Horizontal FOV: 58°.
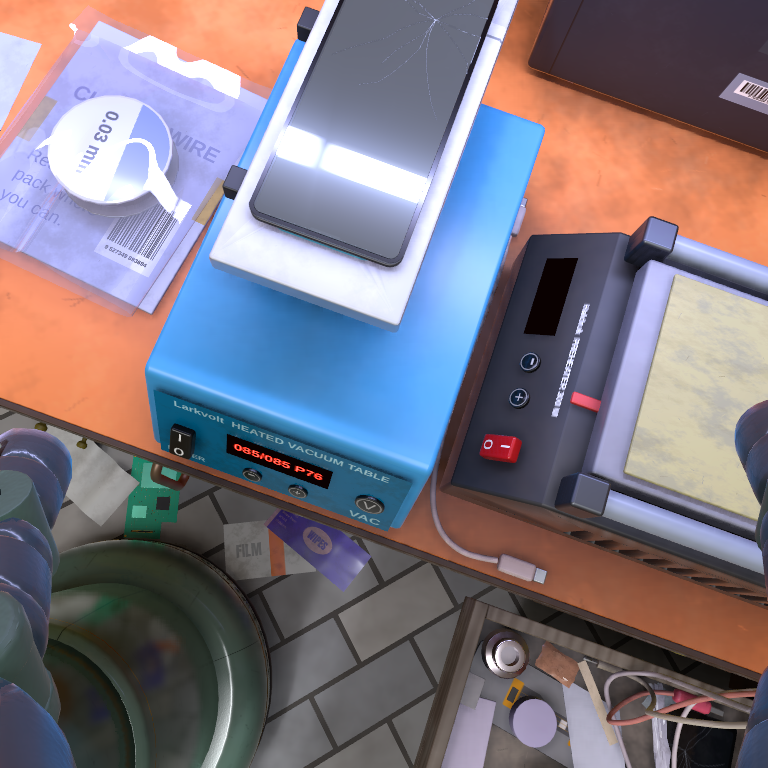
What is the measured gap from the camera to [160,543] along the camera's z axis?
1.134 meters

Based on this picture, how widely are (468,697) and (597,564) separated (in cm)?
25.7

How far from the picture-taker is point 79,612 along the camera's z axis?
80.5 cm

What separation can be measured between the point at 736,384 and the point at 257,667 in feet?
3.062

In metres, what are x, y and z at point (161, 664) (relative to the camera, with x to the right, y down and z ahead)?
(-0.267, 0.337, 0.825)

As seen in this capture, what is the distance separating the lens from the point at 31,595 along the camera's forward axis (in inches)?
2.67

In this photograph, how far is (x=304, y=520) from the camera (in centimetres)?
126.3

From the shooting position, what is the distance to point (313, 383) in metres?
0.327

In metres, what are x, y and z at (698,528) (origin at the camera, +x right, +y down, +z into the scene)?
(0.138, 0.063, 0.301)

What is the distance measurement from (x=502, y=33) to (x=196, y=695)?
856mm

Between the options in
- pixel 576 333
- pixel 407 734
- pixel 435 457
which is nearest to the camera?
pixel 435 457

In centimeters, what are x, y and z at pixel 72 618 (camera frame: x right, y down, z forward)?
(-35.3, 26.6, 77.8)

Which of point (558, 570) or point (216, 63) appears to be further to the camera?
point (216, 63)

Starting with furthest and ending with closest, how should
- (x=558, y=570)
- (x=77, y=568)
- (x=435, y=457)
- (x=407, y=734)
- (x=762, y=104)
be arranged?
(x=407, y=734) > (x=77, y=568) > (x=762, y=104) > (x=558, y=570) > (x=435, y=457)

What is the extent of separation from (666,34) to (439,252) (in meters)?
0.199

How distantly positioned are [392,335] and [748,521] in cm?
18.3

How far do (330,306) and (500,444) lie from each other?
0.110 meters

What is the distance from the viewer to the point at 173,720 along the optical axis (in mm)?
797

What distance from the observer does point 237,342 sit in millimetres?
329

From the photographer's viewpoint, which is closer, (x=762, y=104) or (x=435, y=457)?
(x=435, y=457)

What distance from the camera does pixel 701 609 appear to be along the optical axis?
0.391 meters

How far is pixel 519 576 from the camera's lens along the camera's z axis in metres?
0.382

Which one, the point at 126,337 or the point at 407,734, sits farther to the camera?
the point at 407,734
